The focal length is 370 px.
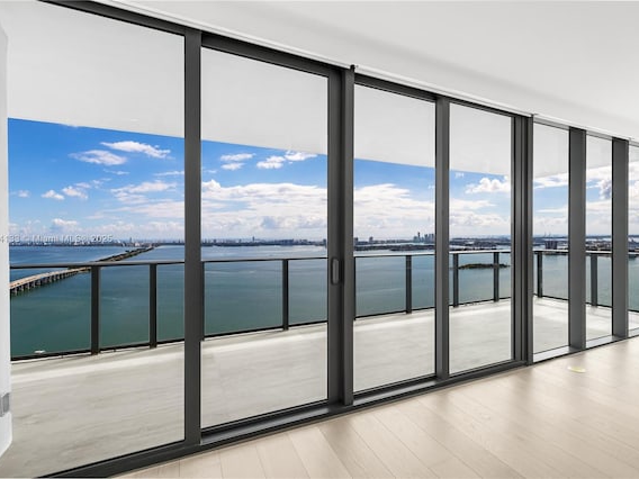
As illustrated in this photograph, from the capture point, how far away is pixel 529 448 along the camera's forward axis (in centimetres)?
224

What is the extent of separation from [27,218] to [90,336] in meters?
1.92

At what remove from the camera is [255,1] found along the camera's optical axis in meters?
2.21

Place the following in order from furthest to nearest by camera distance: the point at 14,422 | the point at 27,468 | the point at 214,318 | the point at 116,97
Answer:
the point at 214,318
the point at 116,97
the point at 14,422
the point at 27,468

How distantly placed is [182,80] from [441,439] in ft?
9.31

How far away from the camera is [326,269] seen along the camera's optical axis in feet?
9.23

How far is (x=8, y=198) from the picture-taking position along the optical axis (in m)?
2.22

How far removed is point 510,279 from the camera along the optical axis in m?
3.73

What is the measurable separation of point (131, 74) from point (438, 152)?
261 cm

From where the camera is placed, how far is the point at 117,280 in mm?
3829

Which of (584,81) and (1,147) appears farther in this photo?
(584,81)

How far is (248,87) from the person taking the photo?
3.16 m

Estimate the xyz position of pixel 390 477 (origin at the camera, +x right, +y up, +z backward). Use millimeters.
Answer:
(391, -1298, -1998)

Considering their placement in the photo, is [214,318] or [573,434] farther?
[214,318]

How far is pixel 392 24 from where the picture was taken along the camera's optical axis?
95.7 inches

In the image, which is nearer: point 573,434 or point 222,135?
point 573,434

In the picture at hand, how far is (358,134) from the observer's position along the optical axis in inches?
152

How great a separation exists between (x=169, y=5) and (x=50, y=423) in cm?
276

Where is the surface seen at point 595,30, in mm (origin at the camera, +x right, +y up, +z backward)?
(1903, 1436, -2486)

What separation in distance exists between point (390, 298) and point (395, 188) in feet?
6.22

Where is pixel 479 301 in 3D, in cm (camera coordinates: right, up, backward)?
(269, -105, -610)

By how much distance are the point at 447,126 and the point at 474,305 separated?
12.4ft

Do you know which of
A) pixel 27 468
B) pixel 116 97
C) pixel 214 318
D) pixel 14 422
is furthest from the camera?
pixel 214 318
